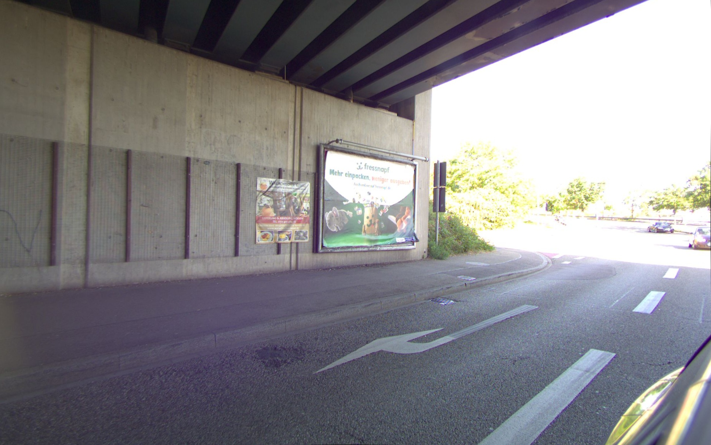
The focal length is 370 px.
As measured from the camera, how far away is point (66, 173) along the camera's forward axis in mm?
6256

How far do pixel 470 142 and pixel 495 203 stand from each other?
17.5 m

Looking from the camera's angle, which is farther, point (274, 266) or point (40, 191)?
point (274, 266)

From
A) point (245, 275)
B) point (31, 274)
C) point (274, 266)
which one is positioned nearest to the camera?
point (31, 274)

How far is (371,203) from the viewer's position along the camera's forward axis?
1068 centimetres

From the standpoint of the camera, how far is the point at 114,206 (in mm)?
6680

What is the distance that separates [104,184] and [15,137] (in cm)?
135

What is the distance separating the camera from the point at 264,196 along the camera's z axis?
861cm

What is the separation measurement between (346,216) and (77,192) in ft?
19.5

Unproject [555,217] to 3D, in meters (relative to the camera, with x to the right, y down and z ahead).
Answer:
(42.25, -0.12, 75.89)

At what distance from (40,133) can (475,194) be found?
48.6 metres

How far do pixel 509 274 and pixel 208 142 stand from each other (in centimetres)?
839

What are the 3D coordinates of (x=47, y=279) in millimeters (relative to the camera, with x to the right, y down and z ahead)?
(-5022, 968, 6080)

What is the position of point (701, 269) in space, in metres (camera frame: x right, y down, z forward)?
(11.53, 1.61, 12.07)

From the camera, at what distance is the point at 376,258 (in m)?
11.0

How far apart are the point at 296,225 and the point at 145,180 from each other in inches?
136

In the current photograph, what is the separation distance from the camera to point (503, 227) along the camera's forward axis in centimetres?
4928

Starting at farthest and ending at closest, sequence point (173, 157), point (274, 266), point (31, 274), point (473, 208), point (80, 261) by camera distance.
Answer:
point (473, 208), point (274, 266), point (173, 157), point (80, 261), point (31, 274)

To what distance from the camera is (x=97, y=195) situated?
6524 mm

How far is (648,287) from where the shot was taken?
856 centimetres

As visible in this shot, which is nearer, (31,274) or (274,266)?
(31,274)

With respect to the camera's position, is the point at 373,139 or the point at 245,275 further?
the point at 373,139

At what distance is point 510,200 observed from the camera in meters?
50.5
